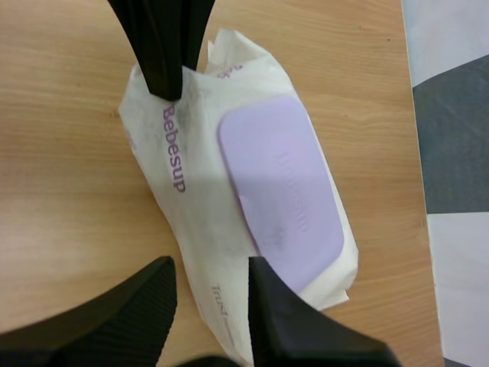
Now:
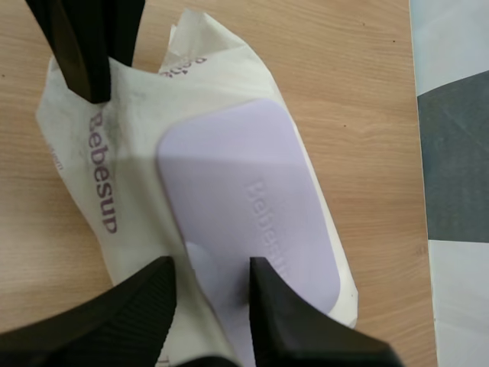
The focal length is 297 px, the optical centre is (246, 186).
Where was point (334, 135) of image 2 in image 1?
[336, 123]
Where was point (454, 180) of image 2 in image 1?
[447, 159]
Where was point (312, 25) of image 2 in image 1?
[315, 31]
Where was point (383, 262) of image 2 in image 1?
[384, 232]
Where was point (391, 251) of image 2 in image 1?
[392, 223]
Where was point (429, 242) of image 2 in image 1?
[428, 216]
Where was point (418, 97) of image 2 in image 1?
[413, 88]
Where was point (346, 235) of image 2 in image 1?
[350, 208]
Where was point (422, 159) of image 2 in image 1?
[419, 143]
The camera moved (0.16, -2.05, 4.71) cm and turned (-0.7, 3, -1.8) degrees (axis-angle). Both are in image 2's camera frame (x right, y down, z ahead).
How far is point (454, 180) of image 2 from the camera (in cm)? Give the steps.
Same point in image 1: (447, 159)
Lens distortion: small
With the camera's turn undone = (447, 159) rotated by (0.7, -3, 1.8) degrees = (426, 162)
Disparity in x = 426 - 454 = -28 px
Pixels from centre = 426 - 246 = 180 px
Depth = (focal length * move right - pixels from centre * move ahead) / disparity = (297 * 0.16 - 180 * 4.71) / (-28) = (47.52 - 847.8) / (-28) = -800.28 / (-28) = 28.6 cm
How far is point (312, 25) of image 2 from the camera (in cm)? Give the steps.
Same point in image 1: (315, 31)
Lens distortion: small
With the camera's turn undone = (315, 31) rotated by (0.7, -3, 1.8) degrees = (304, 30)
Disparity in x = 304 - 312 = -8 px, too small to triangulate
Depth ~ 26.1 cm
